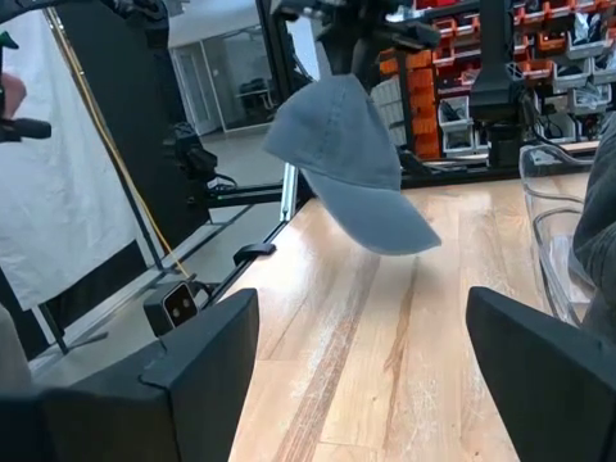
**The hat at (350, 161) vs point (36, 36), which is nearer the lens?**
The hat at (350, 161).

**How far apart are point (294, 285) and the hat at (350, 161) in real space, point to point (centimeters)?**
Approximately 17.3 centimetres.

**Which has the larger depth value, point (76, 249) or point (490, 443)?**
Point (76, 249).

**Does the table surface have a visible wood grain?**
Yes, it does.

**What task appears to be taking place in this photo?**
A grey cap appears to be being held and moved above the table by a robotic arm.

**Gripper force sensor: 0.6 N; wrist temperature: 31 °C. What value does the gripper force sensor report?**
0.6 N

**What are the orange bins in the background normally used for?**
They are normally used for storing and organising small items or parts.

